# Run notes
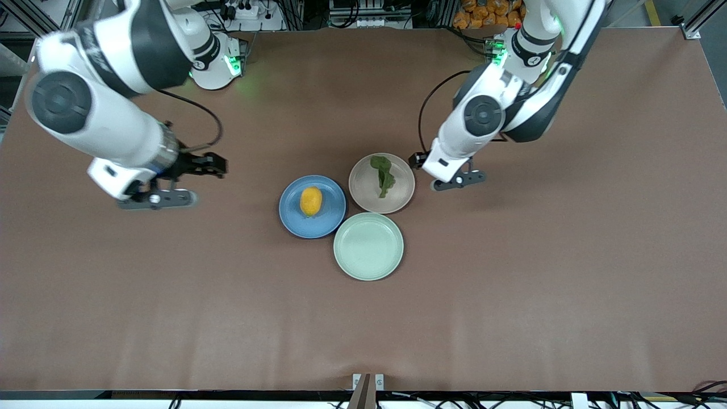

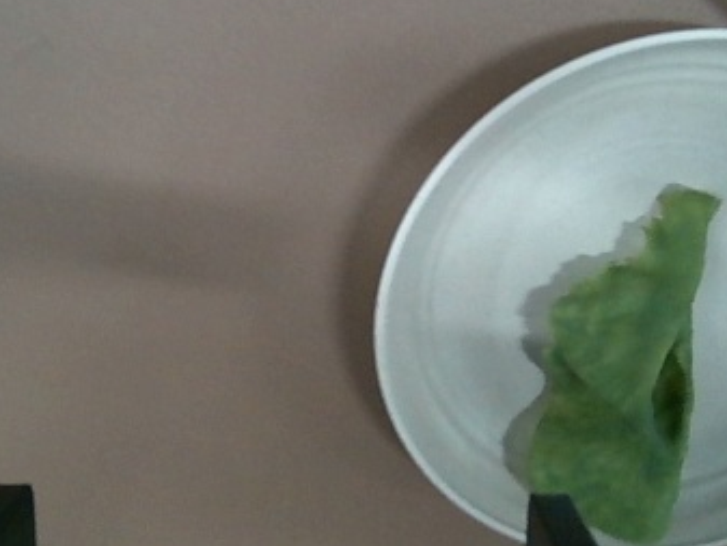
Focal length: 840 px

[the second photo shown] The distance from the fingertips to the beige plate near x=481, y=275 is 15.0 centimeters.
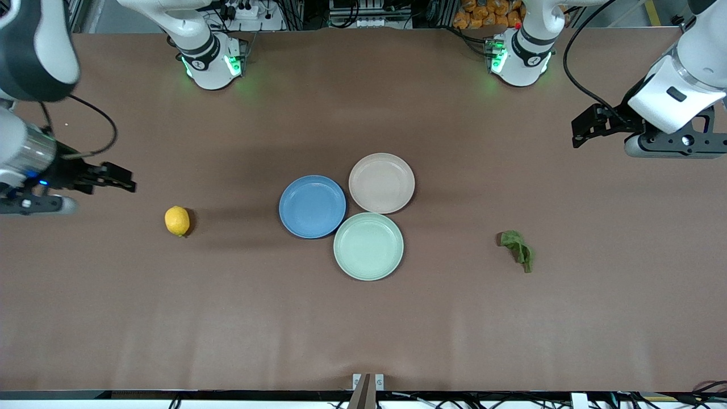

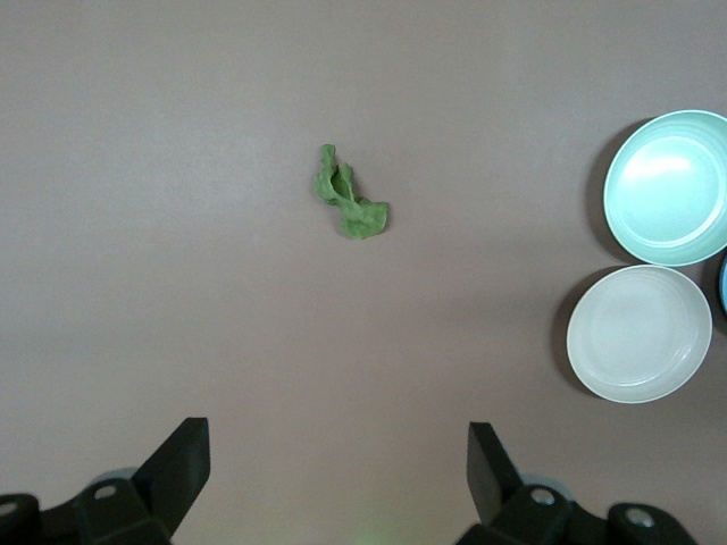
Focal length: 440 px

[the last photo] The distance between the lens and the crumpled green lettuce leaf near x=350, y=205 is 54.9 centimeters.
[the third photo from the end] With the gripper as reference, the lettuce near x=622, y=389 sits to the right.
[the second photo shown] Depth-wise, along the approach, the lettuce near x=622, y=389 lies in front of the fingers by 10.7 centimeters.
